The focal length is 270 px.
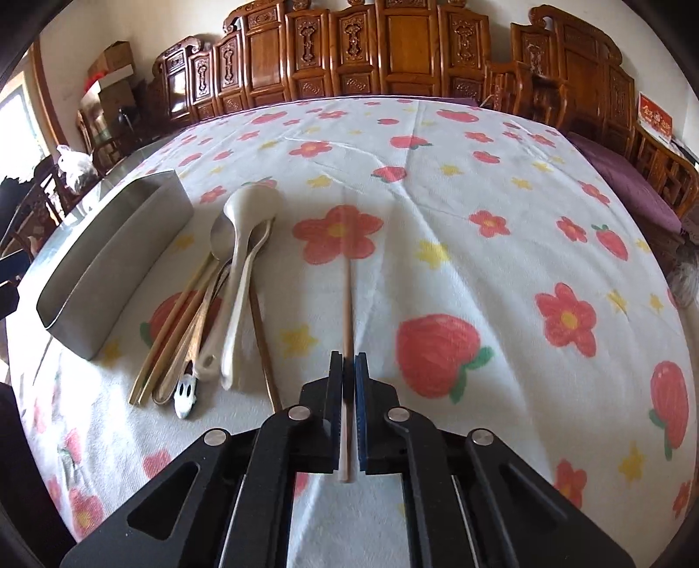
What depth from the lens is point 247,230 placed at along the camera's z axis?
180mm

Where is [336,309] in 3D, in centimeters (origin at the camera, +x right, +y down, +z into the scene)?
(-0.7, 0.8, 15.9)

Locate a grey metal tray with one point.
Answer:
(114, 249)

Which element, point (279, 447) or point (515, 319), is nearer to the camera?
point (279, 447)

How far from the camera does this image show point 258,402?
0.421 feet

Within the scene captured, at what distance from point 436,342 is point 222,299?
138 millimetres

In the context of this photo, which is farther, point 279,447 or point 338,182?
point 338,182

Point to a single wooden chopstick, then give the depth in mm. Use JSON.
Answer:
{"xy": [347, 289], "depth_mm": 167}

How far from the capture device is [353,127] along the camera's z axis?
1.148 ft

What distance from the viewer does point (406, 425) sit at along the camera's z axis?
7.1 cm

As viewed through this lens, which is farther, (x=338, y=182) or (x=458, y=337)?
(x=338, y=182)

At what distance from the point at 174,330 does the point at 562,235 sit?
317 mm

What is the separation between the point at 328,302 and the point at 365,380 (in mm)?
72

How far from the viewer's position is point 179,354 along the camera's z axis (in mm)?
147

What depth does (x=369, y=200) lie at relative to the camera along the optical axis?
22.3 centimetres

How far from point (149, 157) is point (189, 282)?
67.3cm

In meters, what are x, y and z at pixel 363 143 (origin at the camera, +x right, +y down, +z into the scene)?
(0.020, -0.195, 0.307)

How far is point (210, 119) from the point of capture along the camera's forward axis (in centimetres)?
119.1

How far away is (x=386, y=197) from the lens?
22.3cm
